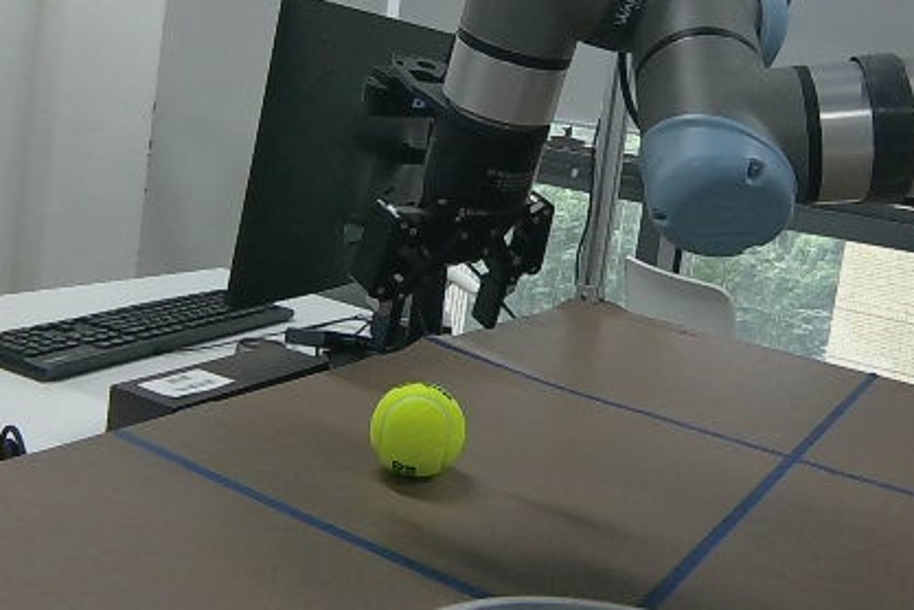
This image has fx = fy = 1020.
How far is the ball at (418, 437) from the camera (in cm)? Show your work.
Actual span ≈ 6.5 cm
Edge pixels: (418, 382), (418, 477)
Apparent span = 477 - 382 = 95 px
Distance = focal length × actual span / apparent span = 1020 × 6.5 / 95 = 69.8 cm
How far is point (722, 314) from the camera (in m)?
2.012
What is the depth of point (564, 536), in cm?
67.1
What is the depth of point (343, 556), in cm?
60.4
